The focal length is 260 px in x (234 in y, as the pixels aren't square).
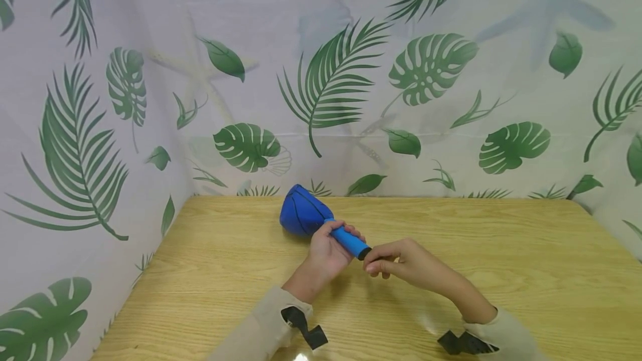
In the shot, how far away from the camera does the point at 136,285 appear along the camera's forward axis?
0.516m

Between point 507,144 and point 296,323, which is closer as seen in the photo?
point 296,323

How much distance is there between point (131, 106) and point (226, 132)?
17.4 cm

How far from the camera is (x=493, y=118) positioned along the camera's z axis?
51.8 centimetres

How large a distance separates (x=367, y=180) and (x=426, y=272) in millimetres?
322

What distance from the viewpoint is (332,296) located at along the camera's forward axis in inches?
19.09

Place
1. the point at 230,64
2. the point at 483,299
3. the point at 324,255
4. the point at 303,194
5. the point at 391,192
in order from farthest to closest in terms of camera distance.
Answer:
the point at 391,192 → the point at 303,194 → the point at 230,64 → the point at 324,255 → the point at 483,299

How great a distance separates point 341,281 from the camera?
1.652ft

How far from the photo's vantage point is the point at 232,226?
62.4cm

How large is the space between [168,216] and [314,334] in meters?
0.441

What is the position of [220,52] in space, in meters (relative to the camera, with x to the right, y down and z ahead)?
(-0.158, -0.244, 0.448)

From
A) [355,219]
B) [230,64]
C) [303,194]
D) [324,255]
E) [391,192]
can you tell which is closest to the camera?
[324,255]

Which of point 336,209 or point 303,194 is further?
point 336,209

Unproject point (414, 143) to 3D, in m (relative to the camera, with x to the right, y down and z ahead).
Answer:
(0.222, -0.087, 0.565)

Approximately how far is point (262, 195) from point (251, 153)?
153mm

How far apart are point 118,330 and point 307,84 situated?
590mm

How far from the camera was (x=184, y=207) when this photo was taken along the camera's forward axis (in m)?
0.681

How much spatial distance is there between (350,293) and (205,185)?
0.466 meters

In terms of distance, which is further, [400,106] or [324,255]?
[400,106]

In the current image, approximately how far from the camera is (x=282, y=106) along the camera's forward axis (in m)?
0.520

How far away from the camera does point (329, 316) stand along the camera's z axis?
0.456 m

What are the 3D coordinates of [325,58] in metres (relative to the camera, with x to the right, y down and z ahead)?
(0.022, -0.236, 0.453)

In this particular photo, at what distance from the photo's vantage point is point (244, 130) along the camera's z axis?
563 millimetres
